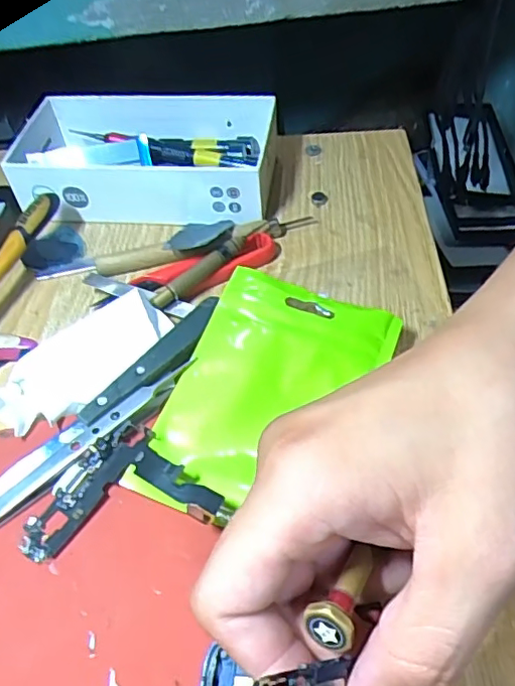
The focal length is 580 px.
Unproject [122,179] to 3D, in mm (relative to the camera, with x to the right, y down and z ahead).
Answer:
(-78, -94, 333)

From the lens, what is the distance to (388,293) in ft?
1.001

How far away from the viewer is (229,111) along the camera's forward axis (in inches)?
14.81

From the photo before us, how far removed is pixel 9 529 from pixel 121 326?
10.0 centimetres

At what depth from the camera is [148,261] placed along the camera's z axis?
32.7 centimetres

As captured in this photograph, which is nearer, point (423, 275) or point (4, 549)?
point (4, 549)

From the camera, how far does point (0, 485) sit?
0.784 ft

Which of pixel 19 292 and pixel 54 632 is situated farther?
pixel 19 292

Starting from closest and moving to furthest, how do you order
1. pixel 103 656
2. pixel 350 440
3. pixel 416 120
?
pixel 350 440, pixel 103 656, pixel 416 120

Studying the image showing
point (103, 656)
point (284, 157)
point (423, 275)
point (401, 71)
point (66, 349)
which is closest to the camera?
point (103, 656)

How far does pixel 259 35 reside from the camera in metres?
0.505

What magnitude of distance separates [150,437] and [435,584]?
0.132m

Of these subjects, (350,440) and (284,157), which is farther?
(284,157)

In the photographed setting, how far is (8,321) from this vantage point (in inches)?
12.27

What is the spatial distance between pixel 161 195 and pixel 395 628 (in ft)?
0.865

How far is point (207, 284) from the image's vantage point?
1.023 feet

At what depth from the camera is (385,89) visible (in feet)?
3.642

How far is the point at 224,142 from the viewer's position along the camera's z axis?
1.265 ft

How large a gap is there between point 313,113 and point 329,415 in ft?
3.499

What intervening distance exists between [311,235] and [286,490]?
0.694 feet

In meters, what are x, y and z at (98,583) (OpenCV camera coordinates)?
(-0.058, 0.088, 0.213)

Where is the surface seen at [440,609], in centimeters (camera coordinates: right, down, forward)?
(4.7, 6.8, 15.0)

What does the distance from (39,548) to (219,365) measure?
0.103 m
